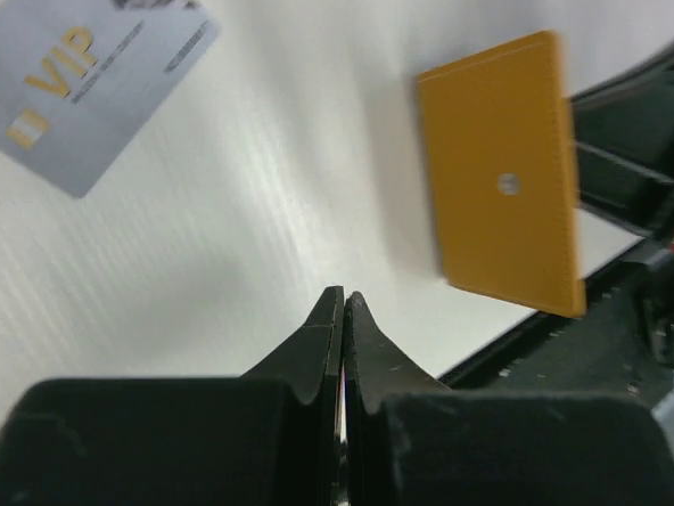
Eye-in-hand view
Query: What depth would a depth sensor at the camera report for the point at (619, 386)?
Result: Approx. 31.9 centimetres
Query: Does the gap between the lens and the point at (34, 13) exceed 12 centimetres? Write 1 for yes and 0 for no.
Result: 1
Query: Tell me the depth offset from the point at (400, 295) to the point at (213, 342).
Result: Approx. -4.0 centimetres
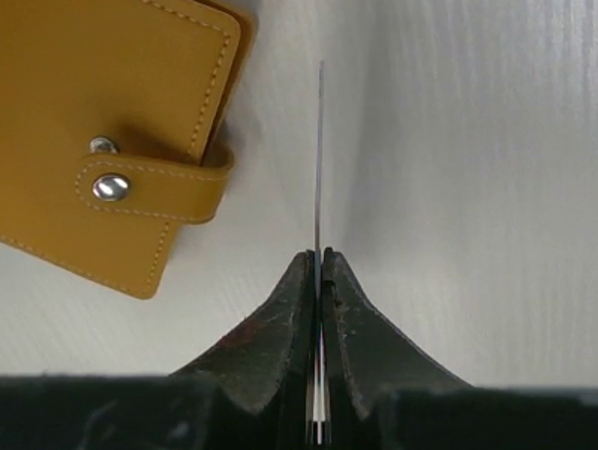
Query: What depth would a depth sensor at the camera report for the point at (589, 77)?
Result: Approx. 14.5 centimetres
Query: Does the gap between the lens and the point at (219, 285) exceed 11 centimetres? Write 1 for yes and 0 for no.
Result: 1
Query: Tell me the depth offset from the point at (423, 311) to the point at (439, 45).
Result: Approx. -5.7 centimetres
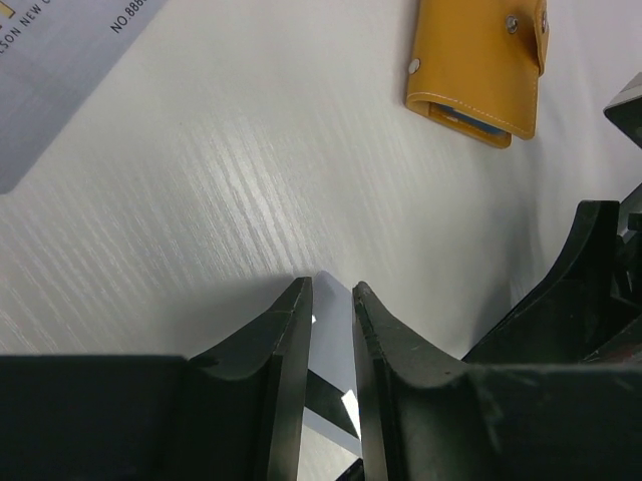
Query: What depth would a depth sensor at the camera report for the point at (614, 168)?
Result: Approx. 28.5 centimetres
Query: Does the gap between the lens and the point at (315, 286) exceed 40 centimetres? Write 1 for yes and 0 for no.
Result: 0
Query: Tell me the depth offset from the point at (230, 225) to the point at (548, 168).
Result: Approx. 10.3 centimetres
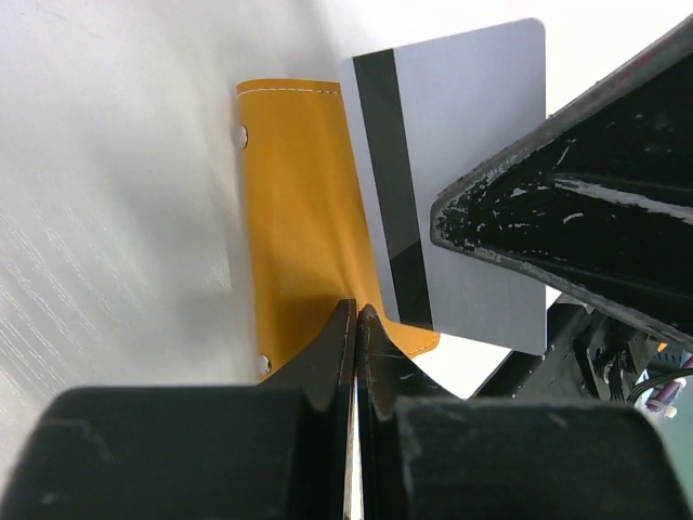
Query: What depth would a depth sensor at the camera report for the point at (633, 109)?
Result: Approx. 7.6 centimetres
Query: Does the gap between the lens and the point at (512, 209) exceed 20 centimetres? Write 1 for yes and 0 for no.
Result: 0
